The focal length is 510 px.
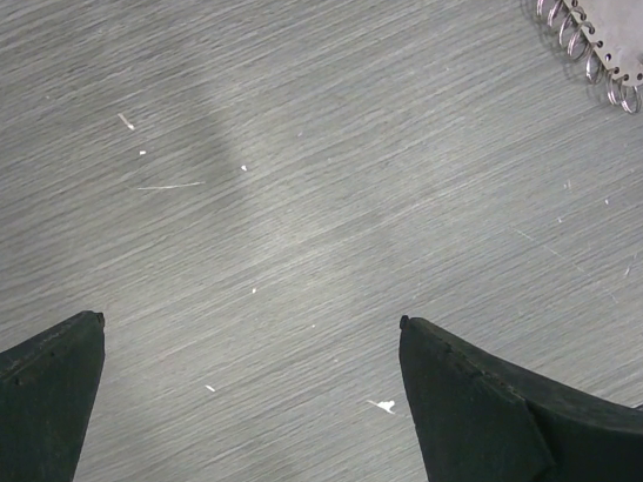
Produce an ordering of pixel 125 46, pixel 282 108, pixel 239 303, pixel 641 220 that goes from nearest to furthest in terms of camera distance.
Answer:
pixel 125 46, pixel 282 108, pixel 239 303, pixel 641 220

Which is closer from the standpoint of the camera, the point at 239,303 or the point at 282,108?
the point at 282,108

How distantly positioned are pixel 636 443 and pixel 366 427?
310 mm

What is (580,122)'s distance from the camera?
0.336 meters

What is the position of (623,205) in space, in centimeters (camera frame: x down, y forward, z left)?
(-2.3, 36.1, -19.8)

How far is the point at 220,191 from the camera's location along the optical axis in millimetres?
282

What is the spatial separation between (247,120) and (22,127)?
0.117m

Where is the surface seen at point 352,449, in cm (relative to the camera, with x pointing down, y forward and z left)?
(14.5, 35.3, -2.0)

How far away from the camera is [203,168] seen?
276 millimetres

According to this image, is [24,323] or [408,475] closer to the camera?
[24,323]

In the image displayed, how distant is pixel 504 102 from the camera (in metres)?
0.318

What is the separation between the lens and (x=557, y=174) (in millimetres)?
341

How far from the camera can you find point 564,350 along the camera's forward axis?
1.248ft

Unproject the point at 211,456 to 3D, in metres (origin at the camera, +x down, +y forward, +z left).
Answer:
(0.142, 0.323, 0.073)

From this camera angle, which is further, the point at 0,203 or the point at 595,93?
the point at 595,93

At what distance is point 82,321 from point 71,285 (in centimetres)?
16.5

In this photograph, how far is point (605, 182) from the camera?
353mm

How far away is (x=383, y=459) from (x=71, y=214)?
0.266 metres

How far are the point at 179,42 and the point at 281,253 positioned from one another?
12.8cm

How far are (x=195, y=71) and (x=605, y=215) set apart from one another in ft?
0.918

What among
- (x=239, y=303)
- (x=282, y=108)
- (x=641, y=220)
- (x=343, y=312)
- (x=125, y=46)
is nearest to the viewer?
(x=125, y=46)

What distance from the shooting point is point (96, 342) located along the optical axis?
13.6 cm

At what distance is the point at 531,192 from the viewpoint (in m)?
0.339
